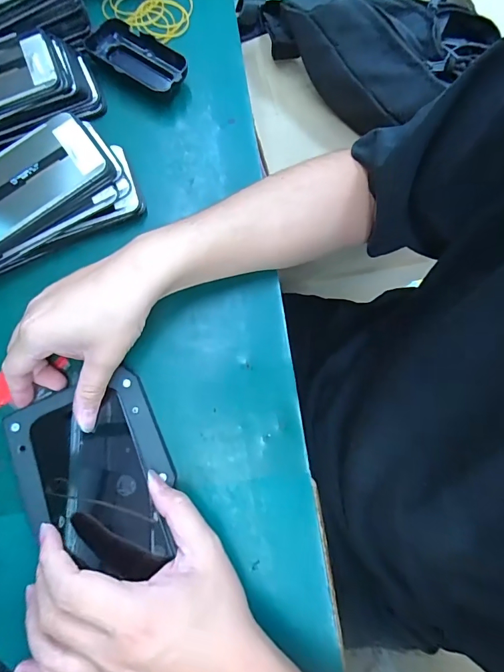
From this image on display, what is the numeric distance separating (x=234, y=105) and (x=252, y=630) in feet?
1.451

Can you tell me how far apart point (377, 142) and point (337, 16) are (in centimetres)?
17.7

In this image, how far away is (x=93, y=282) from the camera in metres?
0.284

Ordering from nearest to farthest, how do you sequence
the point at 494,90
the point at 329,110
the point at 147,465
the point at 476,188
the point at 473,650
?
the point at 494,90 < the point at 476,188 < the point at 147,465 < the point at 473,650 < the point at 329,110

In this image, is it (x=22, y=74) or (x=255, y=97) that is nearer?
(x=22, y=74)

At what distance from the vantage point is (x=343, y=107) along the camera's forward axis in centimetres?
44.9

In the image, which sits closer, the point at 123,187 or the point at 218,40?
the point at 123,187

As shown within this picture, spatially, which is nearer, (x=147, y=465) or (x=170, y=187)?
(x=147, y=465)

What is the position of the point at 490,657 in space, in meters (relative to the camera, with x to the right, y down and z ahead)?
(0.166, 0.223, 0.340)

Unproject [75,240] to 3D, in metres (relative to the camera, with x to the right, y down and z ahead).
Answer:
(-0.162, -0.088, 0.354)

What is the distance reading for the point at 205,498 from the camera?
0.343 meters

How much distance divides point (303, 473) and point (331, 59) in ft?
1.341

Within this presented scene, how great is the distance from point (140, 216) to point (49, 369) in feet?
0.513

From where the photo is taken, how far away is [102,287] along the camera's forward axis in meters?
0.283

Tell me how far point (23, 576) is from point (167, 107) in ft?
1.409

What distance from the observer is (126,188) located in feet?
1.146

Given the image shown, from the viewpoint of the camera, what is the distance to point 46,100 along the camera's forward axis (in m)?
0.344

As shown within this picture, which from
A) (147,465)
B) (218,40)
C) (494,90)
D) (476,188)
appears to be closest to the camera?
(494,90)

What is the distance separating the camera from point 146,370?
34.5 centimetres

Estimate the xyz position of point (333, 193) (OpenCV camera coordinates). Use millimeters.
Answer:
(67, -118, 331)

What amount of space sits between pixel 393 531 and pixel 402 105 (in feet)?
1.314

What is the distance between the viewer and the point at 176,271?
0.971 ft

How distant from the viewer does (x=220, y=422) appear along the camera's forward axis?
0.350 meters
